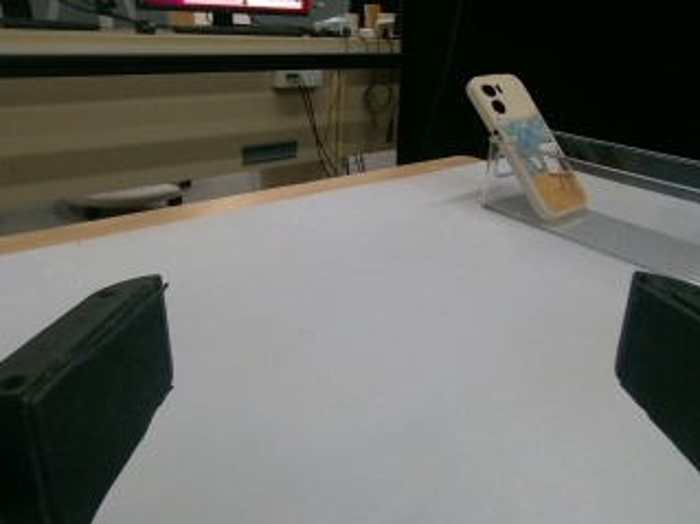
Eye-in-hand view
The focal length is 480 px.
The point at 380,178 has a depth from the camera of 61.5 cm.
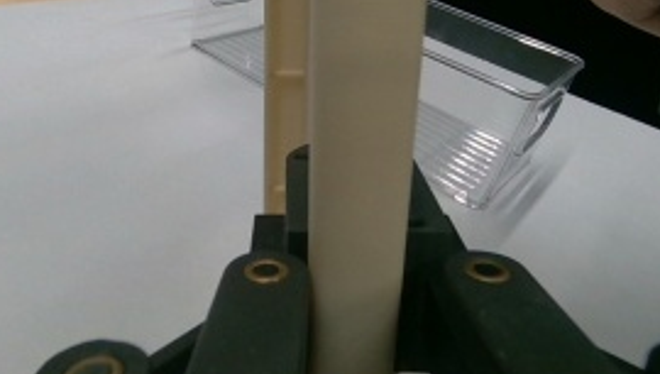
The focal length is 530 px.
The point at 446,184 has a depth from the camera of 31.4 cm.
